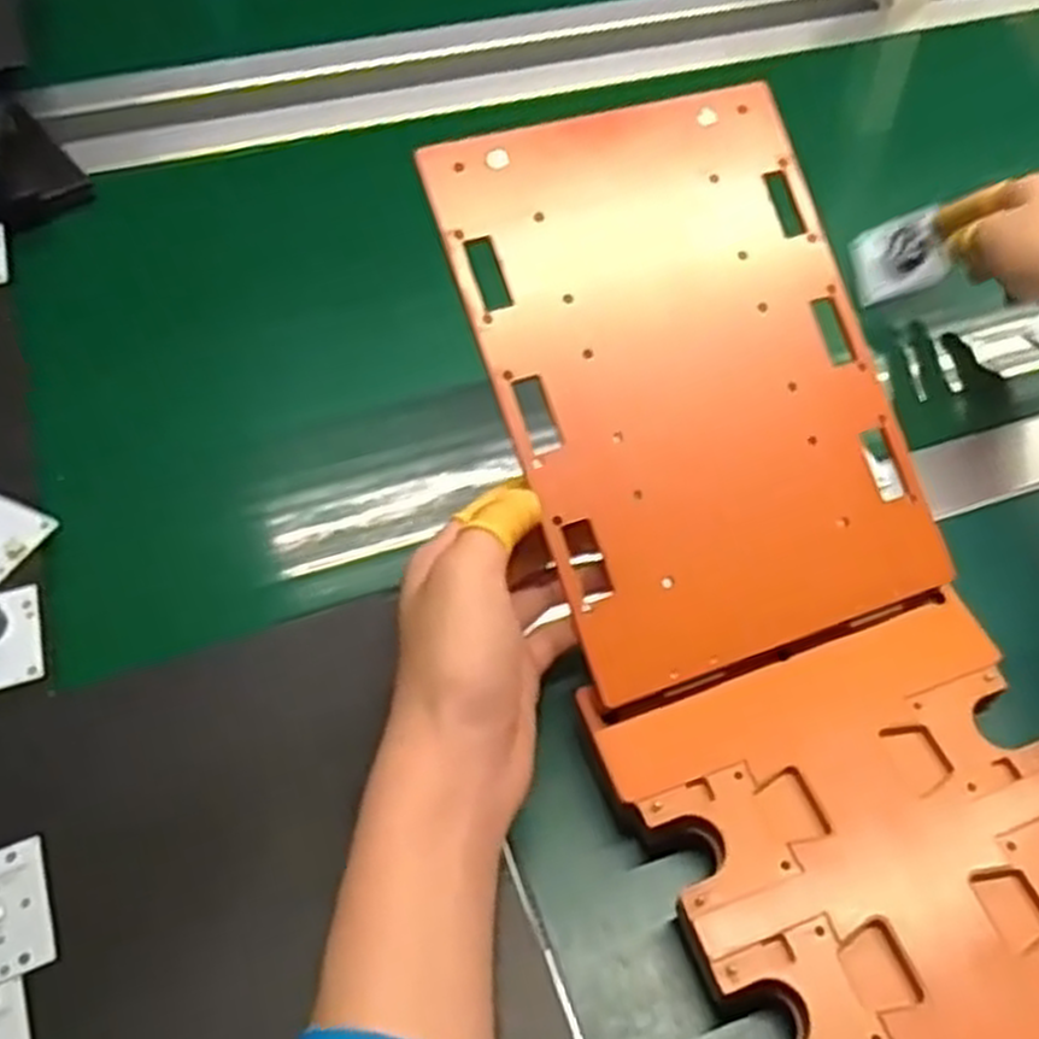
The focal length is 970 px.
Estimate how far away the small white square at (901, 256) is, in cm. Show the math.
Opposite edges: (853, 273), (945, 244)
Physical size ≈ 5.7 cm
Size in pixels = √((945 - 853)² + (273 - 244)²) = 96 px
Depth = focal length · physical size / size in pixels = 970 · 5.7 / 96 = 57.6 cm
